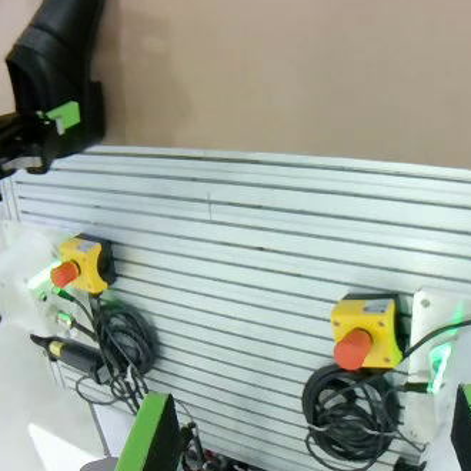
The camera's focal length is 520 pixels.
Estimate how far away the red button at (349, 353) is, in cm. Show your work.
Physical span ≈ 5.0 cm
Opposite edges: (342, 367), (363, 330)
Span in the image = √((363 - 342)² + (367 - 330)²) = 43 px
Distance from the camera = focal length × physical span / span in the image = 520 × 5.0 / 43 = 60.5 cm
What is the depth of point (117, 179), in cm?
76.1
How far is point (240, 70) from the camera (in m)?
0.448
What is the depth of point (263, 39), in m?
0.427
